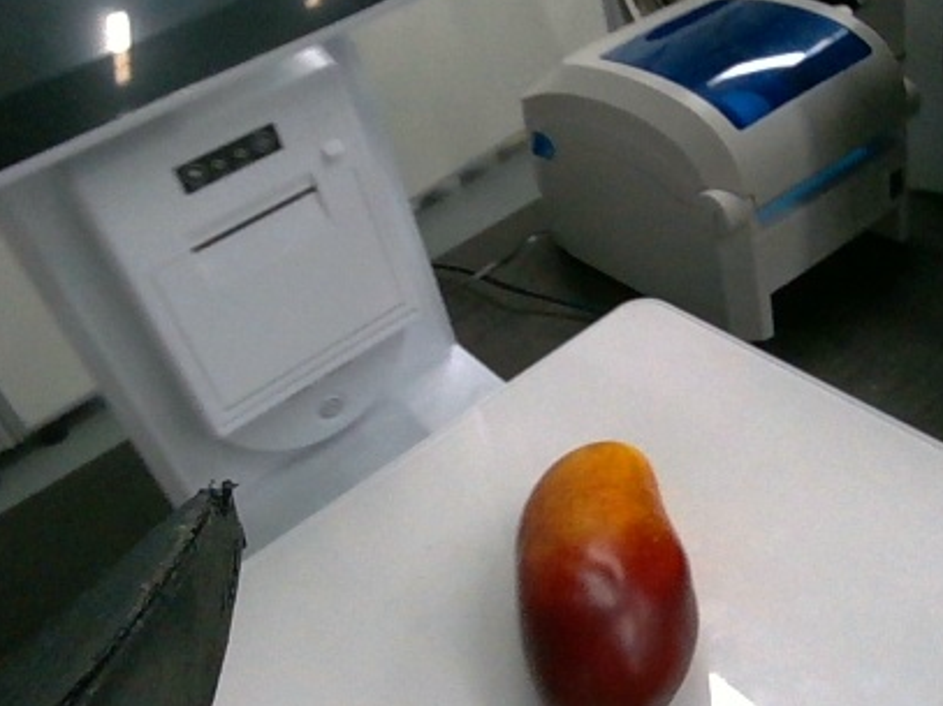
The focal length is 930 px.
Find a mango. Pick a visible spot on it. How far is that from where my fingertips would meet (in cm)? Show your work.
Where the fingertips would meet: at (609, 492), depth: about 10.0 cm
Mango: at (608, 589), depth: about 30.9 cm
Ahead = object depth - fingertip depth = 30.9 - 10.0 = 20.9 cm
Right of the fingertips: about 1.8 cm
Down from the fingertips: about 8.0 cm
Straight-line distance = sqrt(ahead^2 + right^2 + down^2) = sqrt(20.9^2 + 1.8^2 + 8.0^2) = 22.5 cm
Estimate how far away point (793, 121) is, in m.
0.560
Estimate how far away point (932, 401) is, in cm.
54.1
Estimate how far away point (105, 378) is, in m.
0.448
